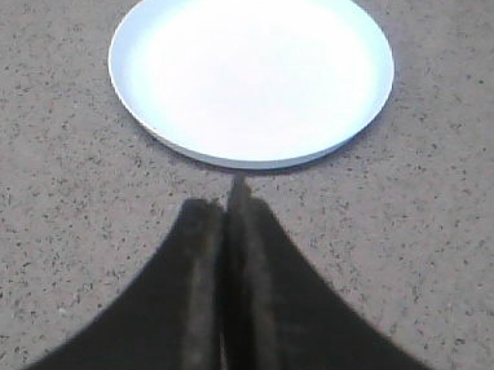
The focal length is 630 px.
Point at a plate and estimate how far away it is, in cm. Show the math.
Position in the image: (248, 69)
Opposite edges: (109, 69), (393, 69)
Size in the image = 393 - 109 = 284 px
True size ≈ 18.3 cm
Distance from the camera = focal length · true size / size in the image = 630 · 18.3 / 284 = 40.6 cm
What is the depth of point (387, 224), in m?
0.35
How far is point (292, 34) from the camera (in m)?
0.46
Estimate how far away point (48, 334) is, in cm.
29.9
